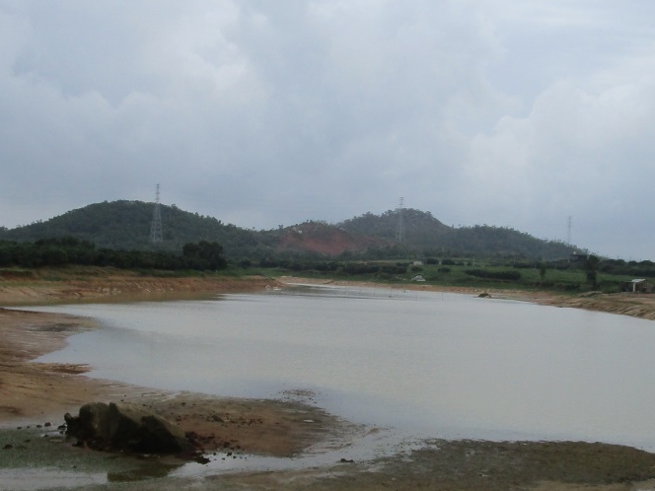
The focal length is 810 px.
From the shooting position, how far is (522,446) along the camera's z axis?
20.7 metres

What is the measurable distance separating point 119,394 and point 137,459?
851 cm

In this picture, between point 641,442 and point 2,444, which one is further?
point 641,442

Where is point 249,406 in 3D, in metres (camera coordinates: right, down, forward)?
(-2.34, 4.88, 24.20)

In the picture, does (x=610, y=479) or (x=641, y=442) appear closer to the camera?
(x=610, y=479)

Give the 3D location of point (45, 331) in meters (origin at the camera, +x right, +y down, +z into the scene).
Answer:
(-15.01, 4.68, 43.64)

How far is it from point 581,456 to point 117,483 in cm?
1111

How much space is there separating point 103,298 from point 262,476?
66.9 meters

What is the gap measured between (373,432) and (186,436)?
5618 millimetres

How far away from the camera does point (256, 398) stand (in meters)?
26.1

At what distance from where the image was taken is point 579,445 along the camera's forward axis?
68.6 feet

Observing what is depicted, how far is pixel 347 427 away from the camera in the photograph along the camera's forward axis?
22.4 meters

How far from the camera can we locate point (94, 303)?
73.5 m

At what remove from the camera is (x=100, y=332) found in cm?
4510

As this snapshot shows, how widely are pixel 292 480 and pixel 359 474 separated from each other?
5.31ft

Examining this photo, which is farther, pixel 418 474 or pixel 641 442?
pixel 641 442

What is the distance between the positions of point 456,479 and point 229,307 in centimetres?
5846

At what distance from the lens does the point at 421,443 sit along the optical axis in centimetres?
2065

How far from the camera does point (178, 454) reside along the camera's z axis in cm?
1757

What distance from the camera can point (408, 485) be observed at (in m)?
16.2

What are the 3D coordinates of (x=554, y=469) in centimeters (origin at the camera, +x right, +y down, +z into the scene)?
(525, 519, 1821)
